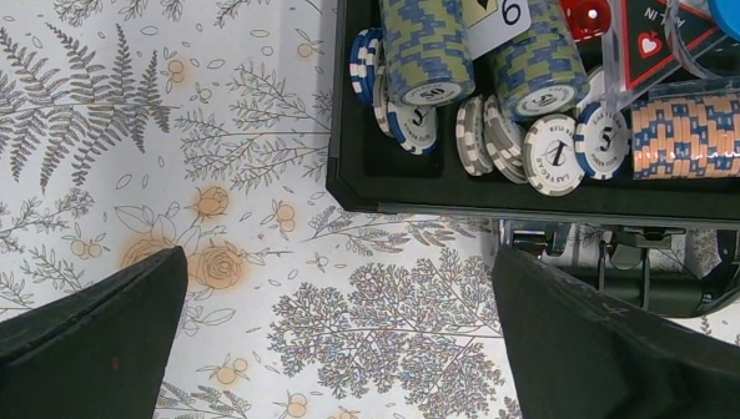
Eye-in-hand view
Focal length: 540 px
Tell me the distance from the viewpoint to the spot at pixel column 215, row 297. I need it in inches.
The camera is 12.7in from the spot at pixel column 215, row 297.
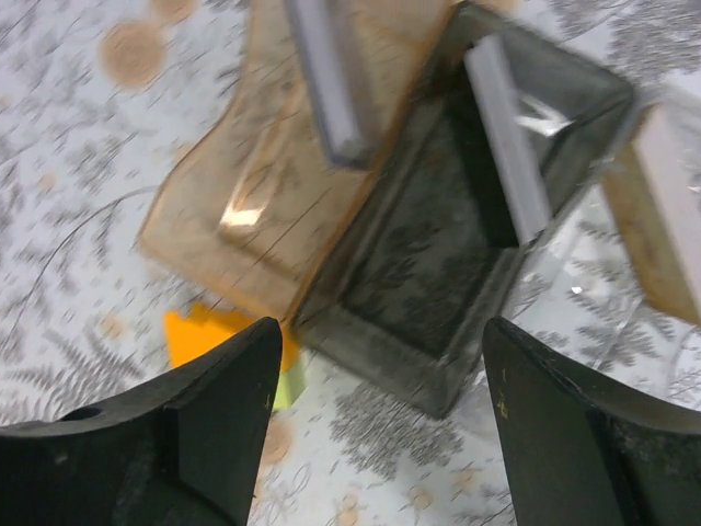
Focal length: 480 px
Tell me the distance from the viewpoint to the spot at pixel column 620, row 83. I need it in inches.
The camera is 7.0in from the spot at pixel column 620, row 83.
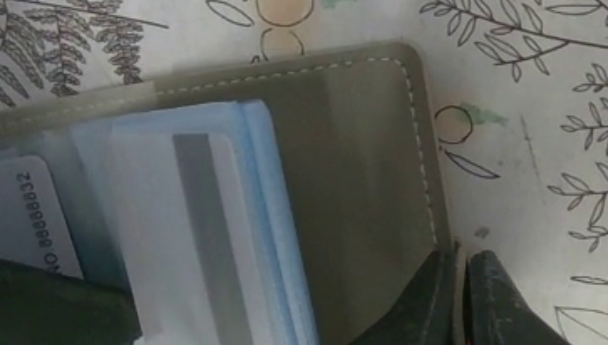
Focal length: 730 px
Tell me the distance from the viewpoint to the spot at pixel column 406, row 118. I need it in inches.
The camera is 5.8in from the spot at pixel column 406, row 118.
